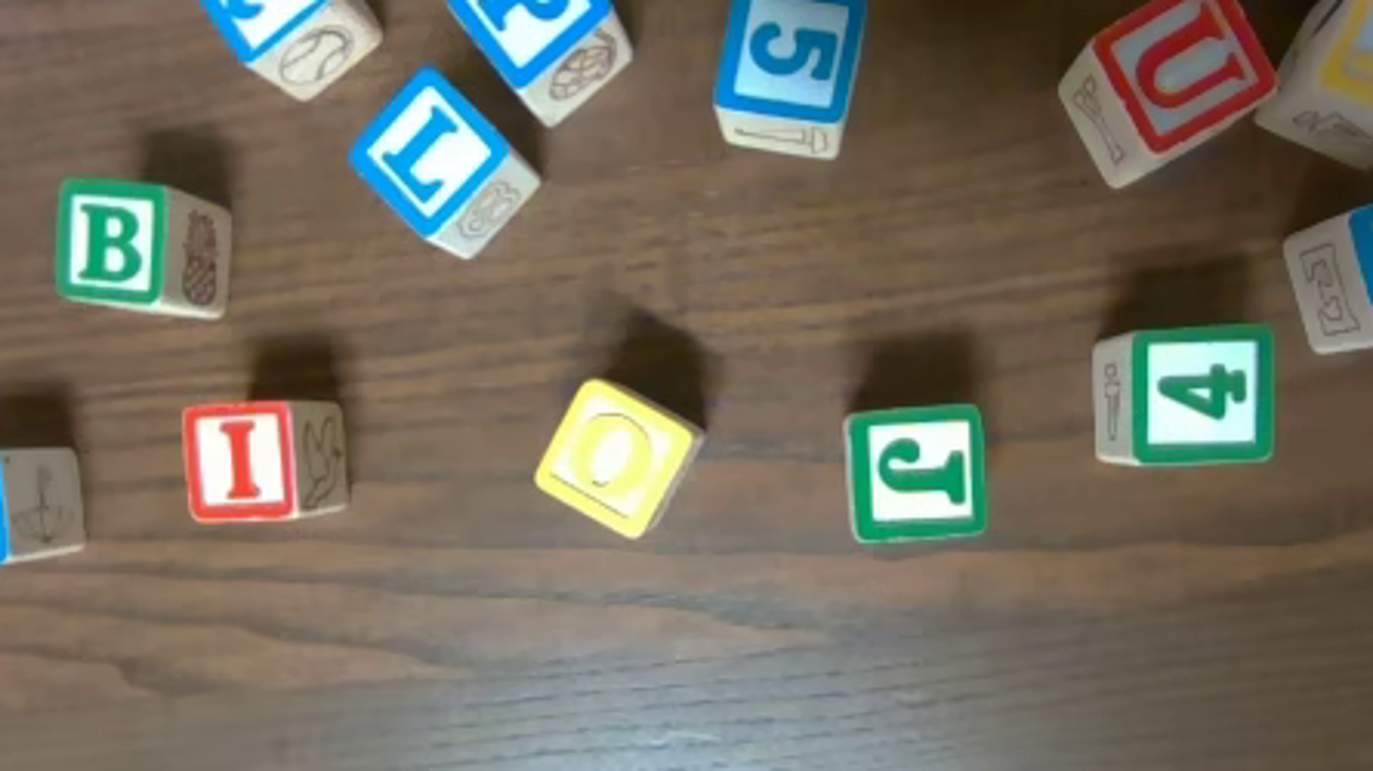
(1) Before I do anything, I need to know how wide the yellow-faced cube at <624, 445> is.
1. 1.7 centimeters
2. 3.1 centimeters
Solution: 2
